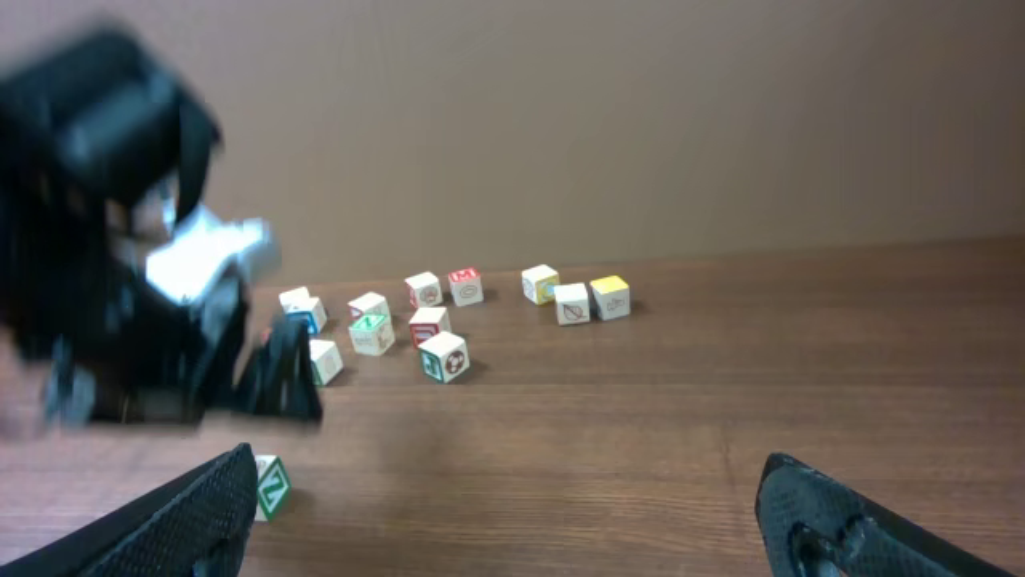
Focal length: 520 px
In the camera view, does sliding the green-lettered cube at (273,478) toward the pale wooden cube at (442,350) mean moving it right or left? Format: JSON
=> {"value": "right"}
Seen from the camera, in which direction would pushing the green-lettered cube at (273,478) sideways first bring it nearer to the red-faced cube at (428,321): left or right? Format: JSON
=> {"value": "right"}
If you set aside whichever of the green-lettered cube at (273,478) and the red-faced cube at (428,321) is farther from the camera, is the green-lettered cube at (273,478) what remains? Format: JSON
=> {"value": "yes"}
